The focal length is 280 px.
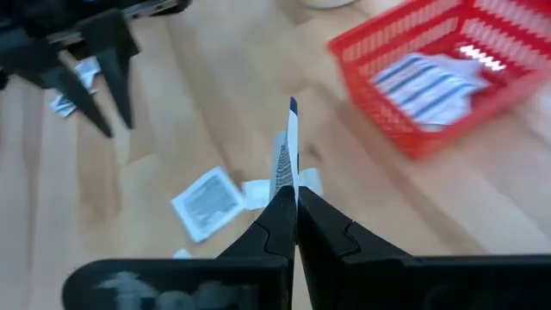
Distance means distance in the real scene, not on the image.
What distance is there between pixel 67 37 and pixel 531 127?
1.133 feet

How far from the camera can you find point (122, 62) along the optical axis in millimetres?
213

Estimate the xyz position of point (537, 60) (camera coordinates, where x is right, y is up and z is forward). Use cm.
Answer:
(20.6, 7.3, 21.8)

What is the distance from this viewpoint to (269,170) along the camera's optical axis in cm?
23.7

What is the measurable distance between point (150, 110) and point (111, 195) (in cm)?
10.0

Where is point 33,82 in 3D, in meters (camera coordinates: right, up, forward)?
(-0.177, 0.053, 0.205)

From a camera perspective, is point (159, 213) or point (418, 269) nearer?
point (418, 269)

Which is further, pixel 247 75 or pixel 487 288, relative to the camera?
pixel 247 75

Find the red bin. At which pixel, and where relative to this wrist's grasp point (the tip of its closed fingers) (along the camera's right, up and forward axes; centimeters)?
(448,82), offset (13.3, 7.8, 12.1)

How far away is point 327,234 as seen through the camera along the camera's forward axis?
73 millimetres

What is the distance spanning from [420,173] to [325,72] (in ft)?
0.441

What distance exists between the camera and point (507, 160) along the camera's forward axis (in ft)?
0.652

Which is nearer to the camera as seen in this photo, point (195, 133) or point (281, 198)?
point (281, 198)

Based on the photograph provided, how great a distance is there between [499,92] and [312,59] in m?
0.172

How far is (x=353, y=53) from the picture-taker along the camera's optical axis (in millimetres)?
233

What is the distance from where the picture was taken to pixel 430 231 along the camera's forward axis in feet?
0.610

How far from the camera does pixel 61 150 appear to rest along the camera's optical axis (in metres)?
0.307

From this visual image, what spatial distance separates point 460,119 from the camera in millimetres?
165
